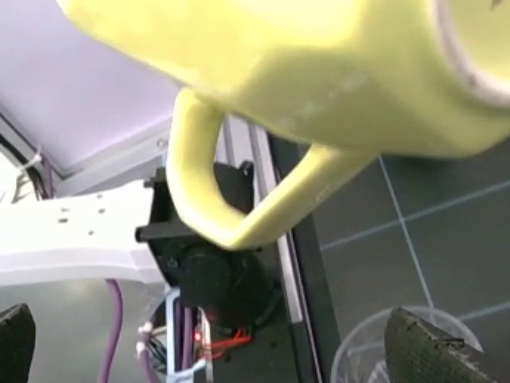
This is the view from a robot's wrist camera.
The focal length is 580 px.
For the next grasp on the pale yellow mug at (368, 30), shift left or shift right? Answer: right
